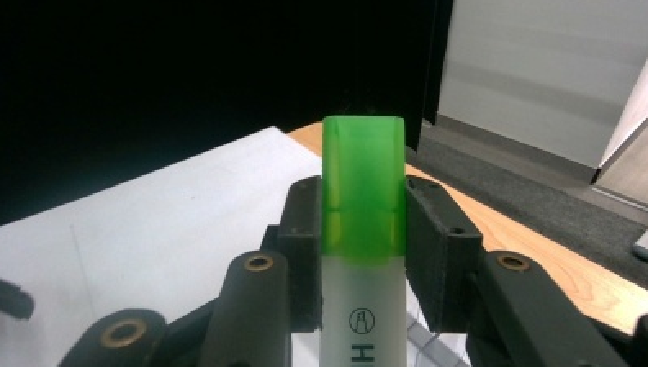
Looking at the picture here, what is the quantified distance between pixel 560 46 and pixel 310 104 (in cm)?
97.2

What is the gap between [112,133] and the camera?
2.646 feet

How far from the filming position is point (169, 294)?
322 millimetres

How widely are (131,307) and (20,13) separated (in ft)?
2.04

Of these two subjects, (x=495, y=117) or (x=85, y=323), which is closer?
(x=85, y=323)

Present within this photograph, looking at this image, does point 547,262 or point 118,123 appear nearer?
point 547,262

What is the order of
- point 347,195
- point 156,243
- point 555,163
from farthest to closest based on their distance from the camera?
point 555,163 > point 156,243 > point 347,195

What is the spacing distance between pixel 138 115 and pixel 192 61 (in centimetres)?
18.3

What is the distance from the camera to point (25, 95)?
26.57 inches

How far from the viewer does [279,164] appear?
1.590 ft

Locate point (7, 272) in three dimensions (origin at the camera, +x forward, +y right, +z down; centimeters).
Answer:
(35.1, -30.9, 8.7)

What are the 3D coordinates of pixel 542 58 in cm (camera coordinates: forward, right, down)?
(138.1, 86.3, -49.5)

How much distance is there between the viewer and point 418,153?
5.533 feet

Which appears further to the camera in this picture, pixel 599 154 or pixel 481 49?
pixel 481 49

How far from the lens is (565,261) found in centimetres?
33.3

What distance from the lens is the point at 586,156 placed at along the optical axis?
1.40 m

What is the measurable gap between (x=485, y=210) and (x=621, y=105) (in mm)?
1267

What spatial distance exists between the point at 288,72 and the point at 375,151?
1074mm

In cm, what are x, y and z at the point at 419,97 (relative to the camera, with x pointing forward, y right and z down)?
(140.7, 38.1, -34.1)

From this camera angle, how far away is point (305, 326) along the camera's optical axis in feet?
0.26

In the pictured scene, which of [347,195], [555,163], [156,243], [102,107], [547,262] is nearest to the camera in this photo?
[347,195]

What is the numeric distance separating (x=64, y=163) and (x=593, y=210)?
5.460ft

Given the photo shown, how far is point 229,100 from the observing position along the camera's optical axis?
39.21 inches
